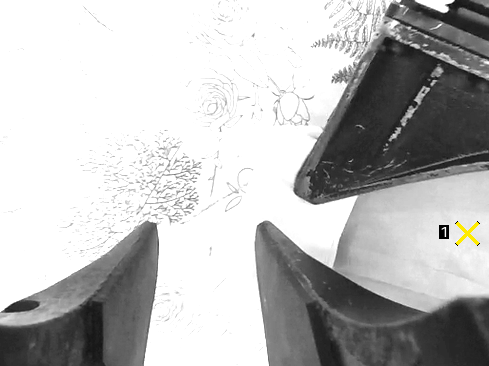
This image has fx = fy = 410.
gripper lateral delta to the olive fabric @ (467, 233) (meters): right by 0.132
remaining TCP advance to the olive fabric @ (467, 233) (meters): 0.030
